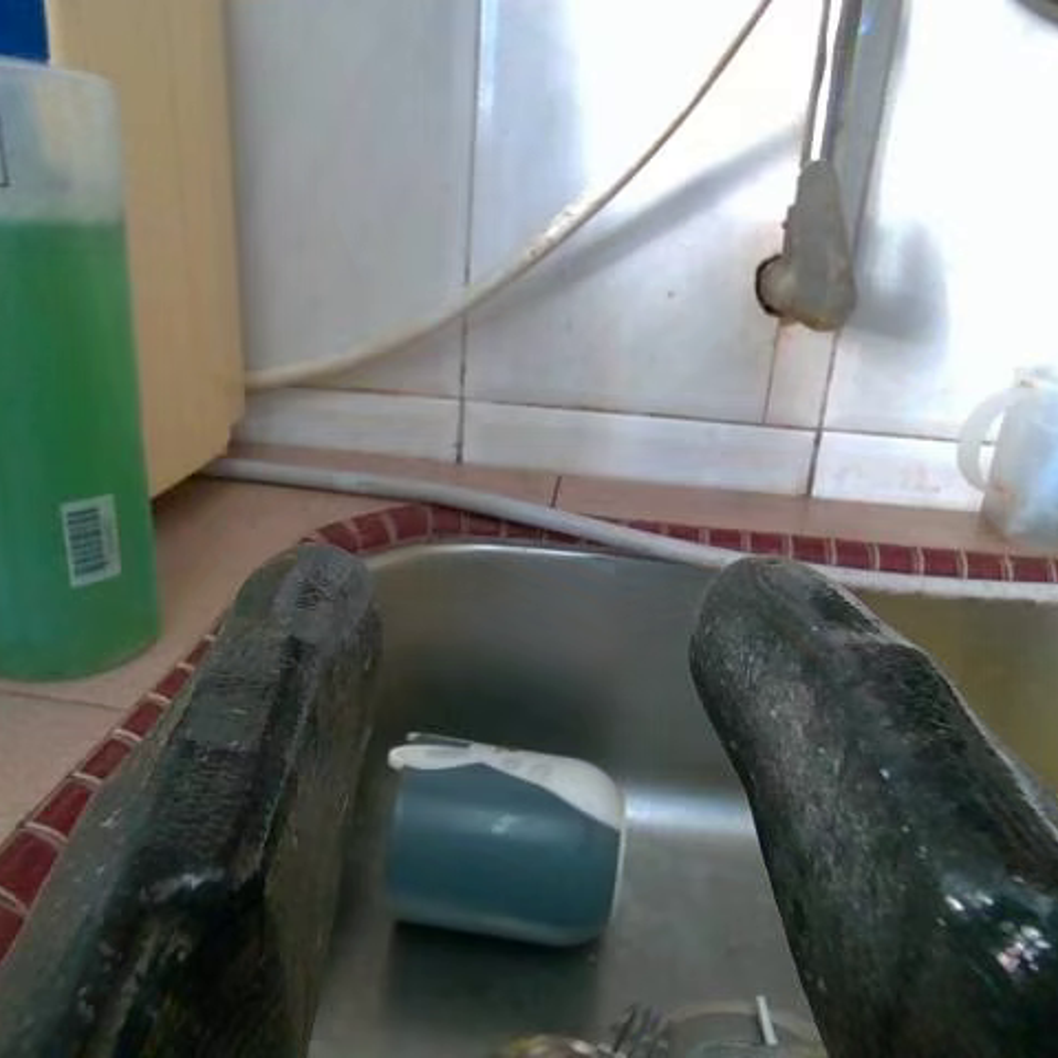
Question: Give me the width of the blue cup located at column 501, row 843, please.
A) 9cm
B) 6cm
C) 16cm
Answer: A) 9cm

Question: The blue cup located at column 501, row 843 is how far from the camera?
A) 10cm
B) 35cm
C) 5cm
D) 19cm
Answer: B) 35cm

